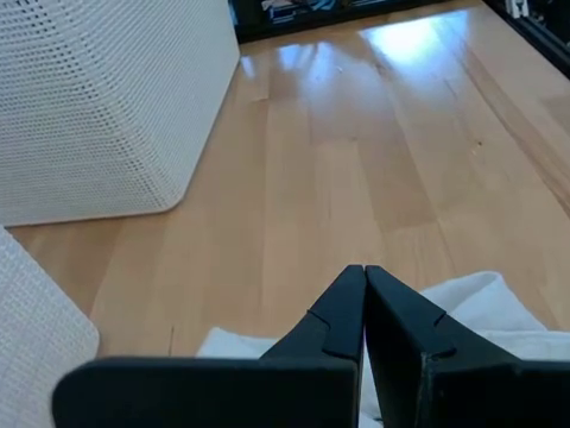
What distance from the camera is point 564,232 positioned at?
0.888ft

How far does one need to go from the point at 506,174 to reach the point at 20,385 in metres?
0.38

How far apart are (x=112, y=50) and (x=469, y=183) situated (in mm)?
308

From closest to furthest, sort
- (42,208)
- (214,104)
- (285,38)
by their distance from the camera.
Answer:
(42,208), (214,104), (285,38)

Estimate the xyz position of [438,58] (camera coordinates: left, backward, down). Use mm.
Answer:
(-199, -483, -201)

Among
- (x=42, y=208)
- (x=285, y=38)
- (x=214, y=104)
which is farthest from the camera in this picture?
(x=285, y=38)

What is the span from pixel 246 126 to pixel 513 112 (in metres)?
0.29

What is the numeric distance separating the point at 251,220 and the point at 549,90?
346 millimetres

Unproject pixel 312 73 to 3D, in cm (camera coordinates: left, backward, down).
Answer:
(-3.9, -52.3, -19.1)

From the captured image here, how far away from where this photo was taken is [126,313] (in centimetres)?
31.5

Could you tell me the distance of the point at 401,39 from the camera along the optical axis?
536 mm

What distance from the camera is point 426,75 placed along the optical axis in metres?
0.46

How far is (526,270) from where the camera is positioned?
25.8cm

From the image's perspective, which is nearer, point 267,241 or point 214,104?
point 267,241

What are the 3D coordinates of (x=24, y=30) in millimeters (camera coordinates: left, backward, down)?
(170, -266, -120)

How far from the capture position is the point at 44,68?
283 mm

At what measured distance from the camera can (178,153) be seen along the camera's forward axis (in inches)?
15.22

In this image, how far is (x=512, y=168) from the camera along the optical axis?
0.33 metres

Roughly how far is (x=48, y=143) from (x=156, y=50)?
122 millimetres

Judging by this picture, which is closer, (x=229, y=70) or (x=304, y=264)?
(x=304, y=264)

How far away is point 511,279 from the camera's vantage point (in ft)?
0.84

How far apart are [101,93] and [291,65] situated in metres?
0.32

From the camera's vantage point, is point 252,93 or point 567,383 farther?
point 252,93
